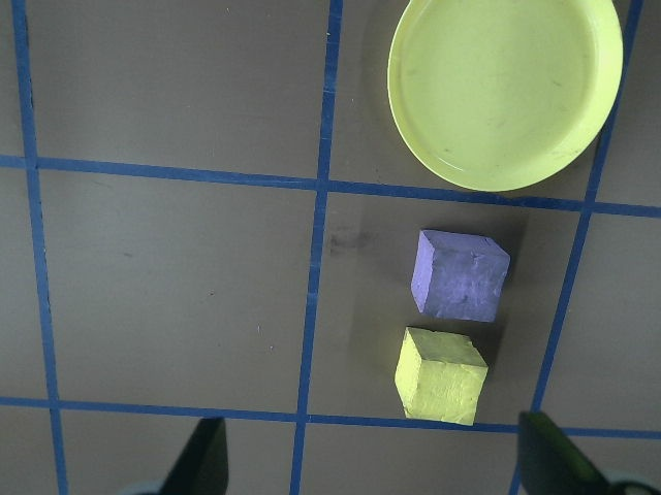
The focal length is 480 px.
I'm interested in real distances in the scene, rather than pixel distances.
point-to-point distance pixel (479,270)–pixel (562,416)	23.2 cm.
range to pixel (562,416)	49.9 cm.
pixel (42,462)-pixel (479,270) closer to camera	Pixel (479,270).
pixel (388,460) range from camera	50.9 cm.
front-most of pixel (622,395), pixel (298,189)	Pixel (298,189).
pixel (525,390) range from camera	48.7 cm.
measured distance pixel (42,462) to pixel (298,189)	39.7 cm.
